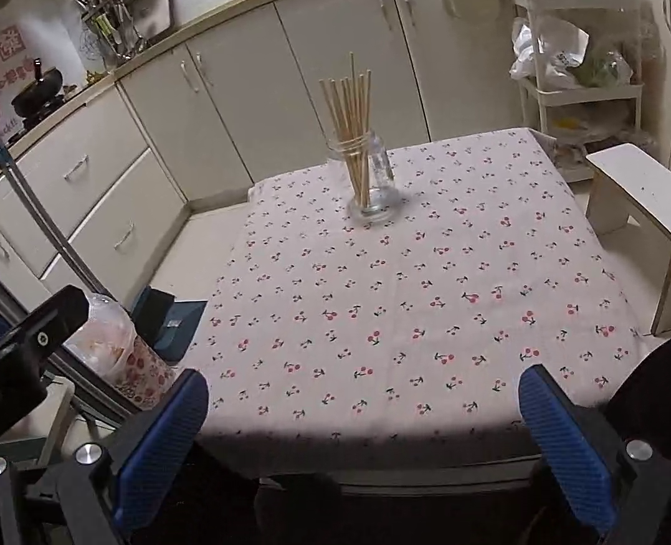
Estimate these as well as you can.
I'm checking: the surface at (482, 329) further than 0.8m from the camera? No.
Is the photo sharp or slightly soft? Slightly soft
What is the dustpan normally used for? Collecting swept-up dirt
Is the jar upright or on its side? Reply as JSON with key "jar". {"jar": "upright"}
